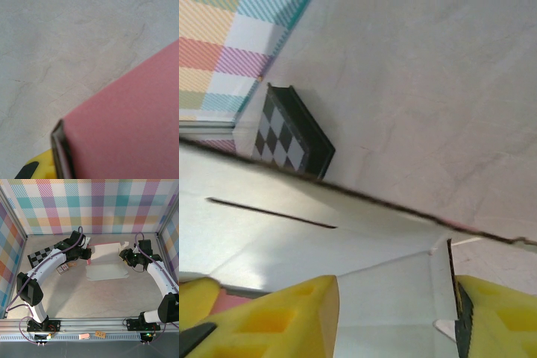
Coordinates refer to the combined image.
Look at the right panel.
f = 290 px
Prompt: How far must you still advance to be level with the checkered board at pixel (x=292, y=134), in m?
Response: 0.377 metres.

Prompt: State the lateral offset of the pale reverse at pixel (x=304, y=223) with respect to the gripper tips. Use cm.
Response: Something like 3.0 centimetres to the left.

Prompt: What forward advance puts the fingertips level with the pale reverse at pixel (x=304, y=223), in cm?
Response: Approx. 1.4 centimetres.

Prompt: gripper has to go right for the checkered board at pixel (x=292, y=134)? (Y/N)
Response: N

